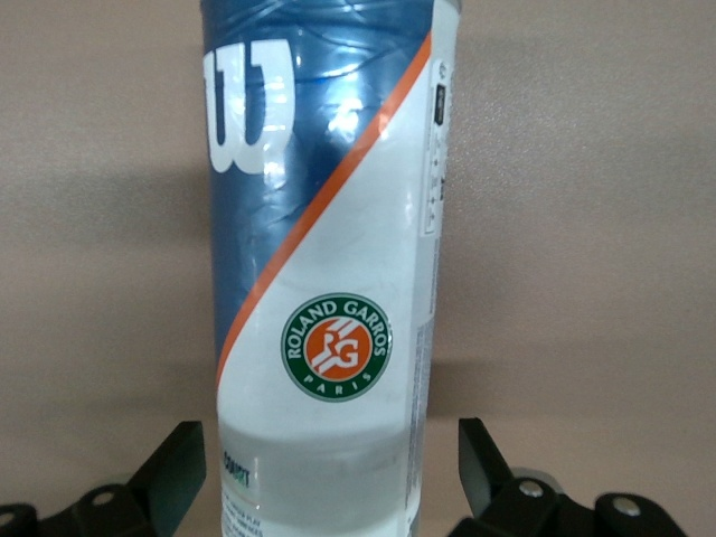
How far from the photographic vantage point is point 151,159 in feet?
0.55

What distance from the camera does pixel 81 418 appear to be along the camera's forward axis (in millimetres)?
196

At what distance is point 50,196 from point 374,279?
0.15 m

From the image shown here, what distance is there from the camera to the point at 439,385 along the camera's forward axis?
187mm

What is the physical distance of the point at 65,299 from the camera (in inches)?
7.20

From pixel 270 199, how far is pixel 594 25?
0.446ft

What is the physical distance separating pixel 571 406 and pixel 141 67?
0.730ft

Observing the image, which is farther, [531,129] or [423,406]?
[531,129]

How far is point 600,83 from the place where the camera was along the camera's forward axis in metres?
0.16

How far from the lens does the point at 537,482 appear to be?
105 millimetres

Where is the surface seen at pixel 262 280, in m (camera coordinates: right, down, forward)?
(-0.025, 0.003, 0.111)

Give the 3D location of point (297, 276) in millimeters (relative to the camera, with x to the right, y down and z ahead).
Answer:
(-16, 2, 109)

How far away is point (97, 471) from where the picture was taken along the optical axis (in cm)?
20.2

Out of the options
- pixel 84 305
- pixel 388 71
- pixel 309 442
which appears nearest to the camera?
pixel 388 71

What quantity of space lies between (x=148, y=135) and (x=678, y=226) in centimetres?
21.0

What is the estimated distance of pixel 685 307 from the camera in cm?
17.6

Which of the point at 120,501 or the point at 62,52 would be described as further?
the point at 62,52
